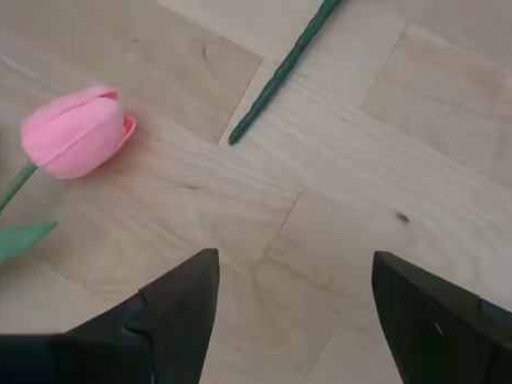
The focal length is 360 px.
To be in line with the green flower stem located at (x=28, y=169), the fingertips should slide 12 cm to the left.
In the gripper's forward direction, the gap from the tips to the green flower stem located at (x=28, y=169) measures 6 cm.
